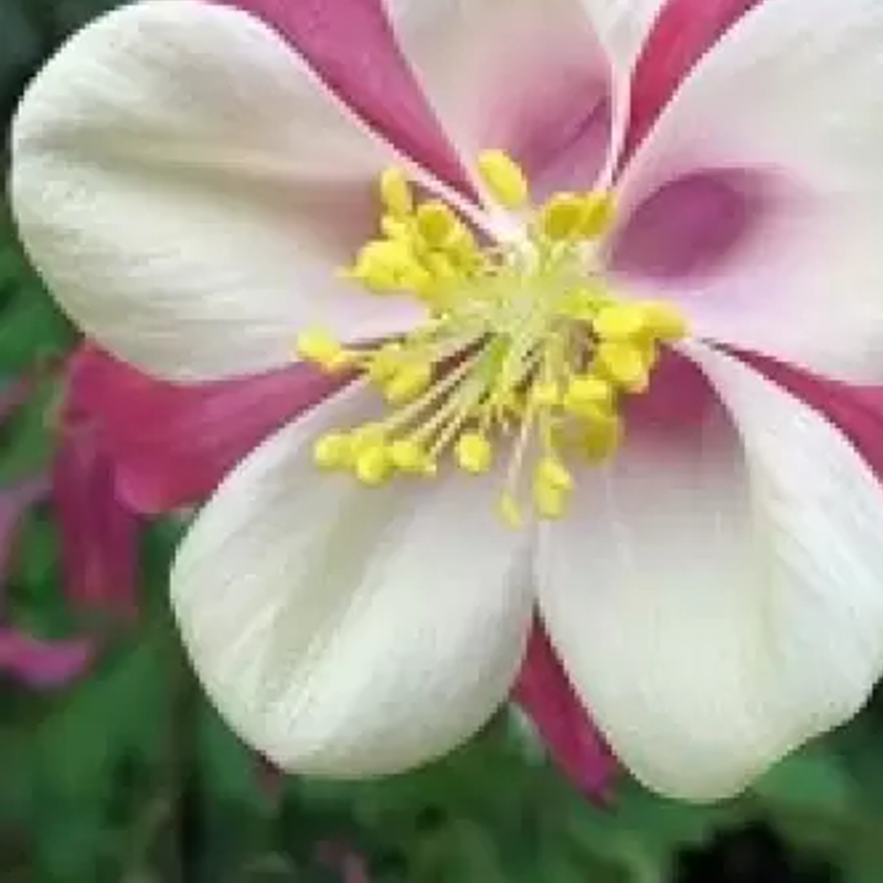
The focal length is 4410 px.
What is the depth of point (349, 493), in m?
0.236
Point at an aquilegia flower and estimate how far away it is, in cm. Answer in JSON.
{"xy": [541, 312], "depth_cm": 23.4}
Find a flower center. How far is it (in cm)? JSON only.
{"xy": [496, 344], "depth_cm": 23.5}
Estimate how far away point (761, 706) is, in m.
0.224
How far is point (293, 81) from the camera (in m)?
0.231
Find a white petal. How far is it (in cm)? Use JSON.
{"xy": [724, 589], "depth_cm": 23.1}
